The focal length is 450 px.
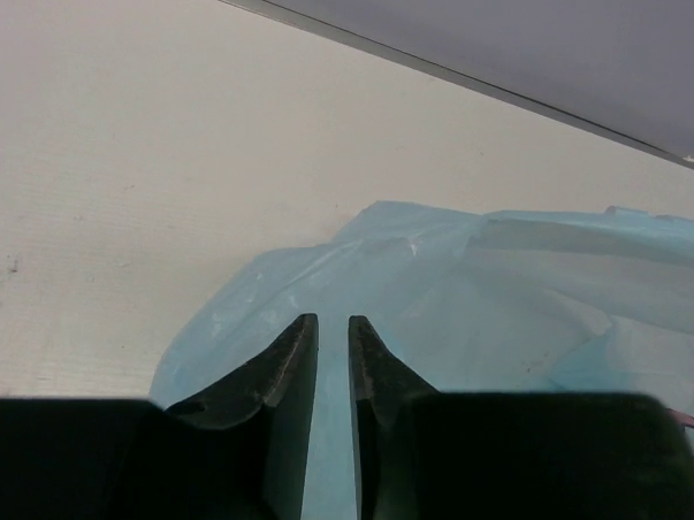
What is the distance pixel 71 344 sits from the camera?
0.262 m

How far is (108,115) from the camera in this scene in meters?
0.336

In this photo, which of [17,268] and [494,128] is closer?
[17,268]

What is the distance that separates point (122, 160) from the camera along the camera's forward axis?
1.068ft

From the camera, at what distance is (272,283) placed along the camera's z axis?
0.328 meters

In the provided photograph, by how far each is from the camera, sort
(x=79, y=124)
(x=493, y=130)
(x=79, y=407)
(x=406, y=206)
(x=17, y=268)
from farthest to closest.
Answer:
(x=493, y=130), (x=406, y=206), (x=79, y=124), (x=17, y=268), (x=79, y=407)

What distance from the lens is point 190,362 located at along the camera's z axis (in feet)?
0.927

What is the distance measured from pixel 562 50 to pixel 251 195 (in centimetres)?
41.0

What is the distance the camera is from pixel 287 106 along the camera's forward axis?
0.410 m

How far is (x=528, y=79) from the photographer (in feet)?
1.827

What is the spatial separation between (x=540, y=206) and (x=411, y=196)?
0.548 feet

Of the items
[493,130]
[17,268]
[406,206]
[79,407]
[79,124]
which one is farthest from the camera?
[493,130]

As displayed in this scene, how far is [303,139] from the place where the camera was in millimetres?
400

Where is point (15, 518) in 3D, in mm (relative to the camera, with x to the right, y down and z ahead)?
(-22, 17, 29)

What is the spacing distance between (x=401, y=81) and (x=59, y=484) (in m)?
0.511

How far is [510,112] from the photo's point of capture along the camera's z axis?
1.799 feet

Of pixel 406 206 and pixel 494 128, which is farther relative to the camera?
pixel 494 128

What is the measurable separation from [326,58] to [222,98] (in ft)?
0.431

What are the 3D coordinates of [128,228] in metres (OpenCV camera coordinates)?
(-0.148, -0.021, 0.305)

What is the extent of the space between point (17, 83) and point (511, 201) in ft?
1.446

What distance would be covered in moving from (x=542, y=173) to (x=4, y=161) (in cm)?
50.6

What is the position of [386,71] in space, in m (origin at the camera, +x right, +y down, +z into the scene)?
(0.042, -0.202, 0.487)

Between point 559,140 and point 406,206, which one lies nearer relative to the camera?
point 406,206
